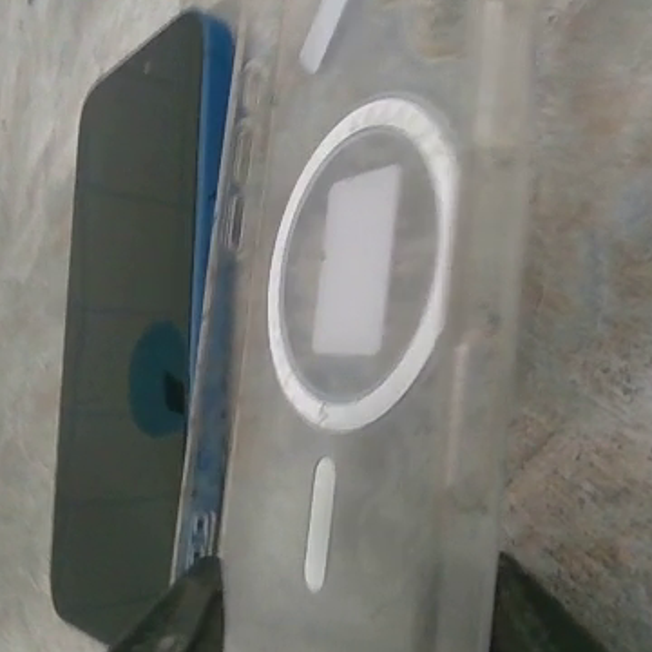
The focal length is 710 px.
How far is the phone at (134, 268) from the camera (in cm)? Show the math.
Real size ≈ 14.7 cm
Opposite edges: (91, 634), (163, 30)
Size in pixels = √((163 - 91)² + (634 - 30)²) = 608 px
Distance = focal length × real size / size in pixels = 710 × 14.7 / 608 = 17.2 cm
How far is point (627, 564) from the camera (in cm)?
8.5
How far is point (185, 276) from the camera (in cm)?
15.3
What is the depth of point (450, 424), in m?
0.11
